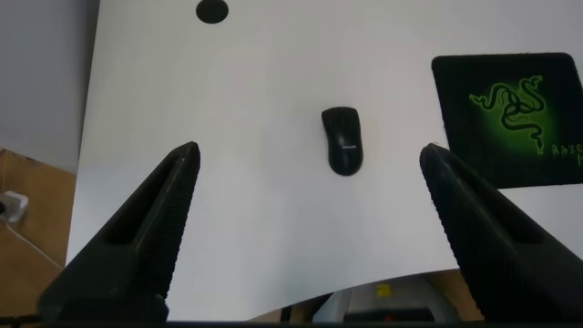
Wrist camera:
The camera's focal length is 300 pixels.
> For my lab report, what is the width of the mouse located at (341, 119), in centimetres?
5 centimetres
